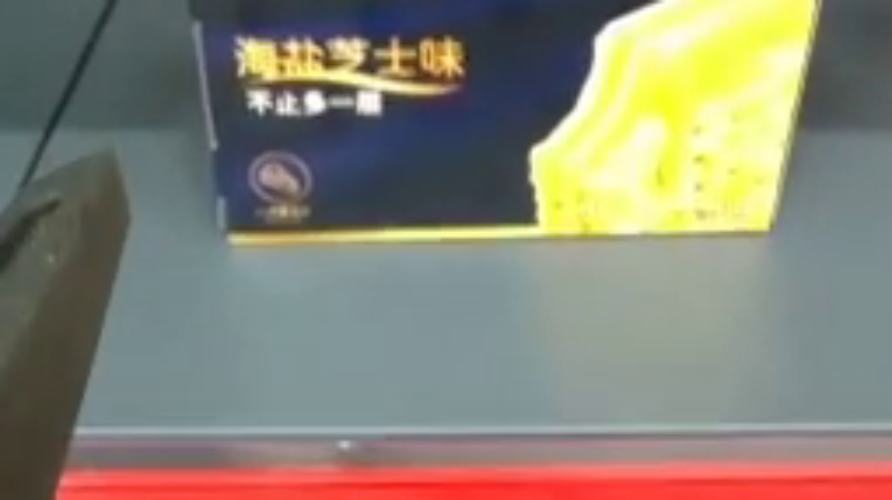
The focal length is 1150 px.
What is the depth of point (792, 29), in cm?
29.4
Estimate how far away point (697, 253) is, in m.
0.319
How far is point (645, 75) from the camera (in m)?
0.296
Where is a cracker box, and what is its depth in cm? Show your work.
Pixel: (505, 43)
Edge pixels: (196, 41), (812, 45)
Apparent size = sqrt((812 - 196)^2 + (45 - 41)^2) = 616 px
True size ≈ 15.6 cm
Distance from the camera = focal length * true size / apparent size = 1150 * 15.6 / 616 = 29.1 cm
